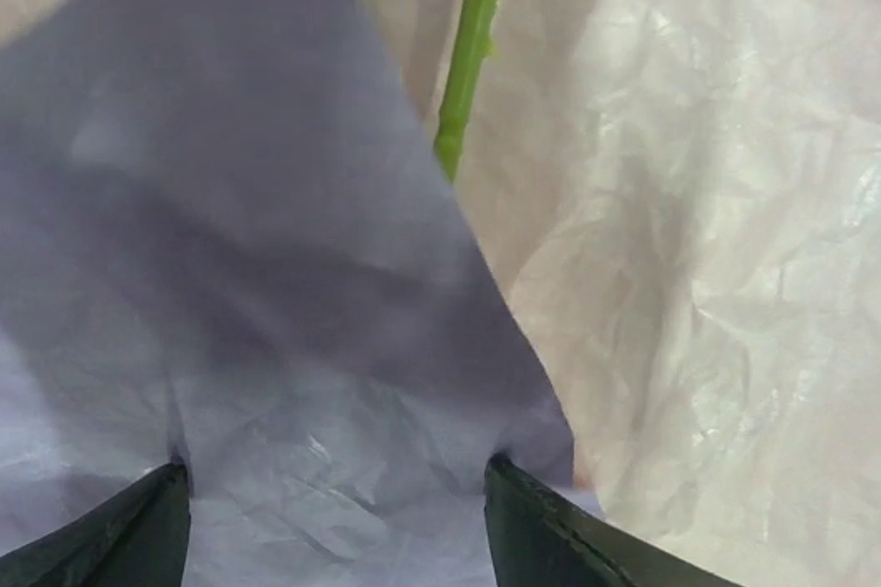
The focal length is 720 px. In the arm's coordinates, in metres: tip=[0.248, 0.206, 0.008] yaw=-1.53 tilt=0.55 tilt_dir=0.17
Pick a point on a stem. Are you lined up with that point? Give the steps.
Stem: at (463, 57)
Where the gripper would land: (336, 481)
Error right in the picture: about 0.022 m
Error up in the picture: about 0.079 m
Picture right, in the arm's axes = (cos(yaw), sin(yaw)) = (cos(-1.53), sin(-1.53)) = (0.041, -0.999)
Picture up, in the arm's axes = (-sin(yaw), cos(yaw)) = (0.999, 0.041)
Move = error right * picture right + error up * picture up = 0.022 * (0.041, -0.999) + 0.079 * (0.999, 0.041) = (0.080, -0.019) m
Goal = tip + move = (0.248, 0.206) + (0.080, -0.019) = (0.328, 0.187) m
Length of the move = sqrt(0.080^2 + (-0.019)^2) = 0.082 m
Lined up (within 0.02 m)? 0.082 >= 0.02, so no
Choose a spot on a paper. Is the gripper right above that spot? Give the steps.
Paper: at (97, 267)
Where the gripper would land: (336, 481)
Error right in the picture: about -0.045 m
Error up in the picture: about 0.044 m
Picture right, in the arm's axes = (cos(yaw), sin(yaw)) = (cos(-1.53), sin(-1.53)) = (0.041, -0.999)
Picture up, in the arm's axes = (-sin(yaw), cos(yaw)) = (0.999, 0.041)
Move = error right * picture right + error up * picture up = -0.045 * (0.041, -0.999) + 0.044 * (0.999, 0.041) = (0.042, 0.047) m
Goal = tip + move = (0.248, 0.206) + (0.042, 0.047) = (0.290, 0.253) m
Length of the move = sqrt(0.042^2 + 0.047^2) = 0.063 m
Lined up (within 0.02 m)? 0.063 >= 0.02, so no
